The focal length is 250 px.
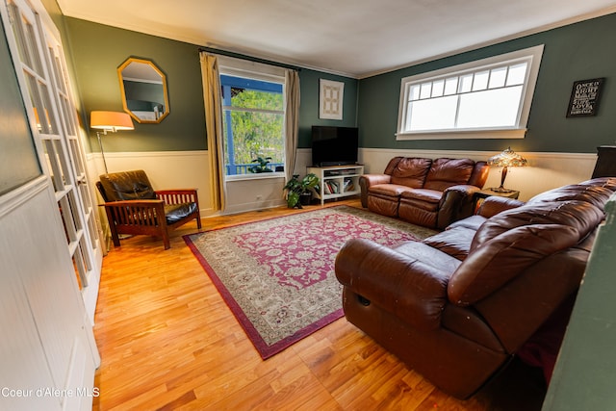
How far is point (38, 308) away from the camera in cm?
81

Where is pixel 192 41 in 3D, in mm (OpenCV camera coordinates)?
(-1552, -2190, 3309)

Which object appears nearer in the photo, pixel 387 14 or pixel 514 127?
pixel 387 14

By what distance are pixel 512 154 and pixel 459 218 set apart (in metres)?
0.98

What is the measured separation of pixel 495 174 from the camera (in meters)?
3.46

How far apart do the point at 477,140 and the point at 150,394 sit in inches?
175

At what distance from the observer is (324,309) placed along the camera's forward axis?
1.76 m

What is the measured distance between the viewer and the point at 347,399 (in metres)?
1.15

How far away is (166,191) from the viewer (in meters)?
3.10

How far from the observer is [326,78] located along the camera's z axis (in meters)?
4.67

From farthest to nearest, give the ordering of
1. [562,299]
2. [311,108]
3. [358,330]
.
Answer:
1. [311,108]
2. [358,330]
3. [562,299]

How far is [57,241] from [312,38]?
10.9ft

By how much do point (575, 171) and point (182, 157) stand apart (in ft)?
16.1

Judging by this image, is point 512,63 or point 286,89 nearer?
point 512,63

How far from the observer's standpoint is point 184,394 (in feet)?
3.88

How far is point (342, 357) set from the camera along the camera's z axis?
4.51 ft

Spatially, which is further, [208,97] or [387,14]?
[208,97]

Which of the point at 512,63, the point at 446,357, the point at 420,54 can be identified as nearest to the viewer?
the point at 446,357

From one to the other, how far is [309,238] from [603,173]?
2.80 meters

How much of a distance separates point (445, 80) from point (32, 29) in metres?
4.65

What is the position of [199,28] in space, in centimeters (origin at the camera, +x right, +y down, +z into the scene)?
(-130, -213, 298)

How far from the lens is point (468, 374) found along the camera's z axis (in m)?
1.02

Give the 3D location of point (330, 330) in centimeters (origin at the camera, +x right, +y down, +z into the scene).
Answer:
(14, 80, 158)
